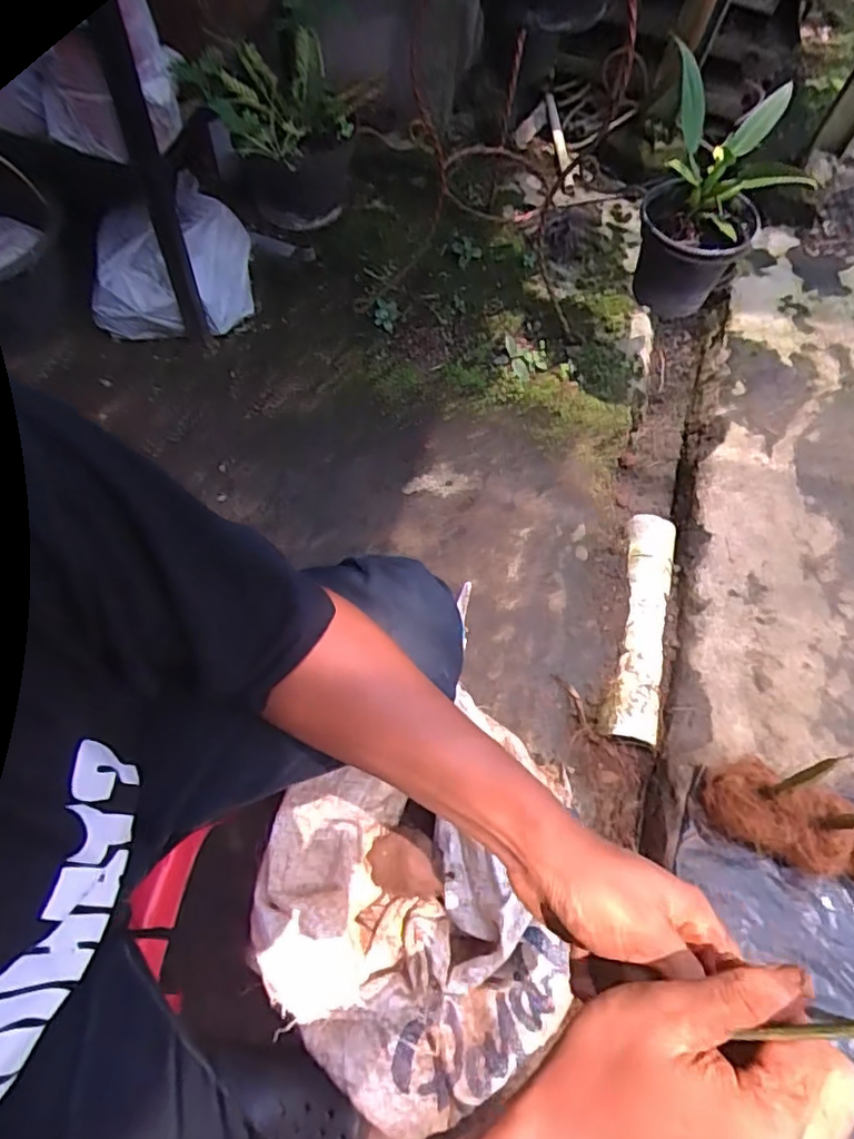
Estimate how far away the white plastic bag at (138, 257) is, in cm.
108.2
